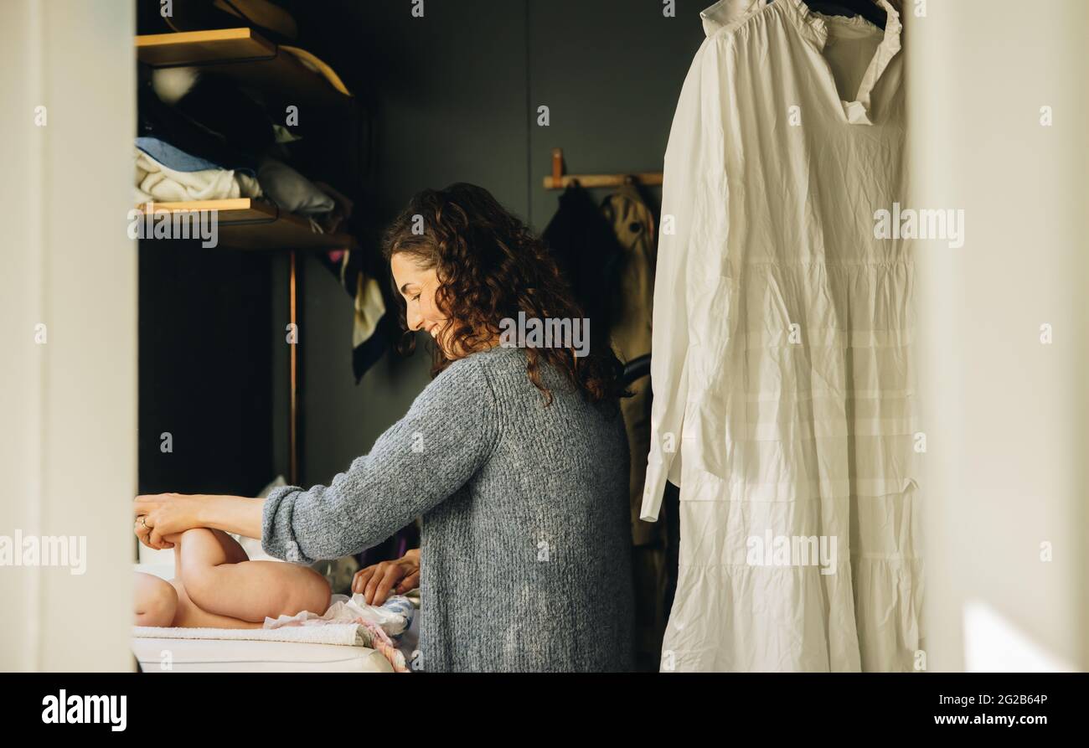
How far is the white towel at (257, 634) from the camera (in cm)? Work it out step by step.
Opposite edges: (132, 634), (367, 636)
Real size ≈ 37.2 cm
Apparent size = √((367 - 132)² + (636 - 634)²) = 235 px
Focal length ≈ 820 px
Depth = focal length · real size / apparent size = 820 · 37.2 / 235 = 129.8 cm
